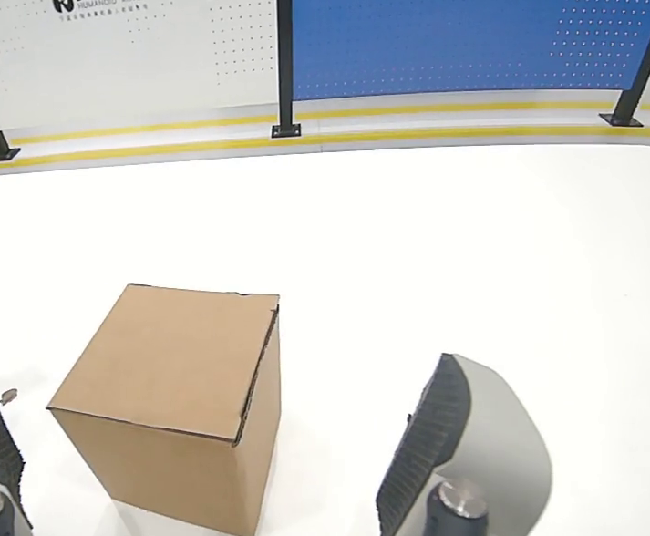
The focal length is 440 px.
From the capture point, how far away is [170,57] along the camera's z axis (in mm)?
1683

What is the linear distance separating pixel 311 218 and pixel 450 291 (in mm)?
142

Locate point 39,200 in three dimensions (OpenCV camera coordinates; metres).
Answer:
(-0.307, -0.075, 0.447)

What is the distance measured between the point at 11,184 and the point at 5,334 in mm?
262

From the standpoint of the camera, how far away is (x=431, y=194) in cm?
44.3

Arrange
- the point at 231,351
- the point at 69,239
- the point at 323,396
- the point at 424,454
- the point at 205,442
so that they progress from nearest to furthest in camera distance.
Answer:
the point at 424,454
the point at 205,442
the point at 231,351
the point at 323,396
the point at 69,239

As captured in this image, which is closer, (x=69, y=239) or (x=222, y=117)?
(x=69, y=239)

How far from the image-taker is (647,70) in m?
2.013

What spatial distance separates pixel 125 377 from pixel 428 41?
196.1 cm

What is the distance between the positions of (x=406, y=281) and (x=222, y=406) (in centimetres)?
21.5

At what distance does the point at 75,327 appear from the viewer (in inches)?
11.99

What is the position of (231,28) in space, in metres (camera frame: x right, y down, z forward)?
(-0.338, -0.853, 1.682)

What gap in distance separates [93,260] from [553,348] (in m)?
0.355

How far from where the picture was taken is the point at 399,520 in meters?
0.081

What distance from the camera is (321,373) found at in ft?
0.906

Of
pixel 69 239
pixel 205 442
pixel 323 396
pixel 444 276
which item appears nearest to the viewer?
pixel 205 442

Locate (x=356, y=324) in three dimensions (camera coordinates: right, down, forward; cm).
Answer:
(2.1, 4.2, 30.9)

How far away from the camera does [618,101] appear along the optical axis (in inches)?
84.09

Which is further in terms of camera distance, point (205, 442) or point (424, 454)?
point (205, 442)

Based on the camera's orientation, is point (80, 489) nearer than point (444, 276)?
Yes

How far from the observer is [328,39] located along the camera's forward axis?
178.2 cm

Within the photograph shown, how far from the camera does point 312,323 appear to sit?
31.0 centimetres
